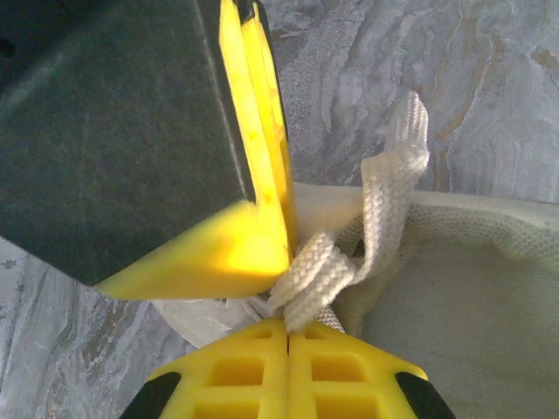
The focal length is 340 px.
Calculate the distance from the surface at [454, 123] to the surface at [141, 241].
[A] 2 cm
[B] 15 cm
[C] 7 cm
[D] 3 cm
Answer: [B] 15 cm
Calculate the distance from the surface at [362, 325] to the surface at [292, 373].
[A] 5 cm
[B] 2 cm
[C] 9 cm
[D] 17 cm
Answer: [C] 9 cm
Calculate the distance from the surface at [334, 93] to the surface at [100, 383].
[A] 28 cm
[B] 15 cm
Answer: [A] 28 cm
Work out how far the surface at [334, 93] is from the camera's viewpoint.
[A] 20 cm
[B] 43 cm
Answer: [A] 20 cm
depth of the surface at [454, 123]
[A] 16 cm
[B] 23 cm
Answer: [A] 16 cm
Camera distance of the surface at [292, 373]?
[A] 3 cm
[B] 14 cm
[C] 6 cm
Answer: [C] 6 cm
checking depth order, the surface at [100, 383] or the surface at [508, 141] nearer the camera?
[A] the surface at [100, 383]
[B] the surface at [508, 141]
Answer: [B] the surface at [508, 141]
